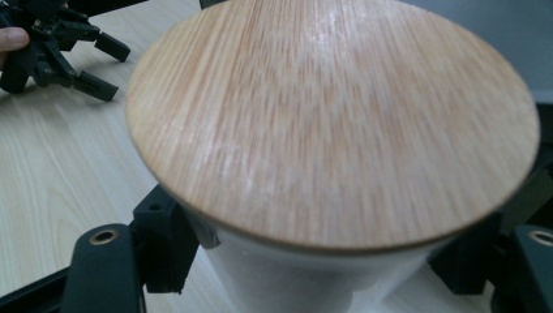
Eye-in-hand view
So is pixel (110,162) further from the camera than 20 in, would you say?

no

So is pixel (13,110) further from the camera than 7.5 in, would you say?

yes

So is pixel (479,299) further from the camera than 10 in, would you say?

no

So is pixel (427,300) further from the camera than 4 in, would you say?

yes

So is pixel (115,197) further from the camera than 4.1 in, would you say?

yes

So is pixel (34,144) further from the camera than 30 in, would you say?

no

